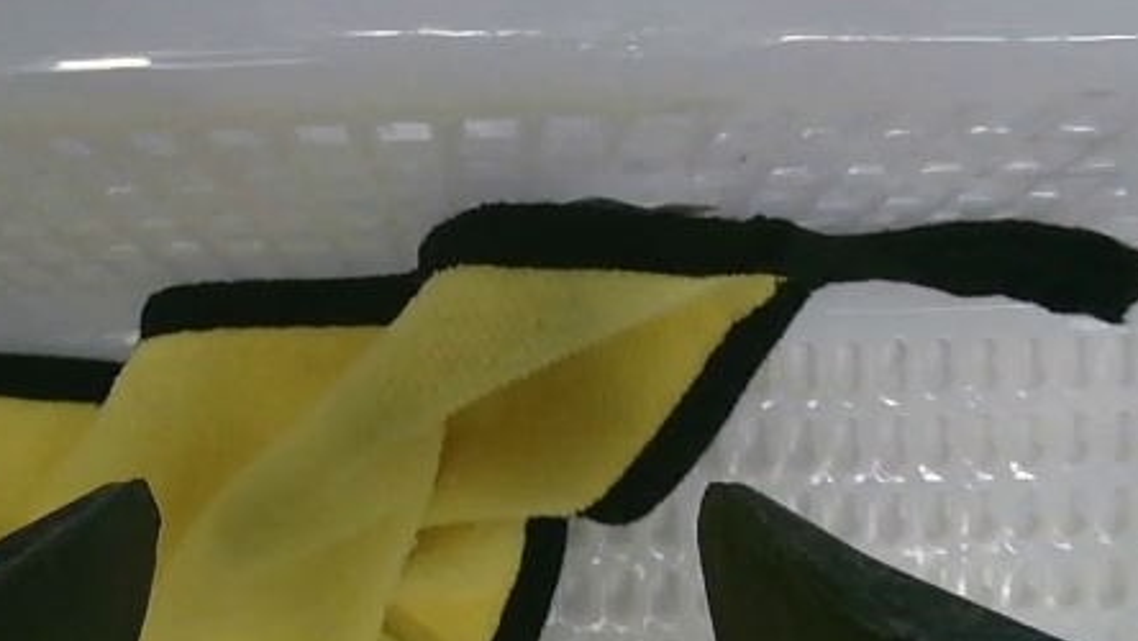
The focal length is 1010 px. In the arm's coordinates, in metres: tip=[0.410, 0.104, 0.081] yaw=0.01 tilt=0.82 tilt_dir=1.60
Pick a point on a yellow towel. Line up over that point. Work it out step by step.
Yellow towel: pixel (365, 483)
Spot straight below the gripper: (434, 481)
Offset right in the image ≈ -0.011 m
Offset up in the image ≈ 0.000 m
Image right, in the arm's axes = (cos(yaw), sin(yaw)) = (cos(0.01), sin(0.01)) = (1.000, 0.010)
Image up, in the arm's axes = (-sin(yaw), cos(yaw)) = (-0.010, 1.000)
Move = offset right × image right + offset up × image up = -0.011 × (1.000, 0.010) + 0.000 × (-0.010, 1.000) = (-0.011, 0.000) m
Target = tip + move = (0.410, 0.104) + (-0.011, 0.000) = (0.399, 0.104) m
Distance to move = √((-0.011)² + 0.000²) = 0.011 m
Lined up before the move (within 0.02 m)? 0.011 < 0.02, so yes
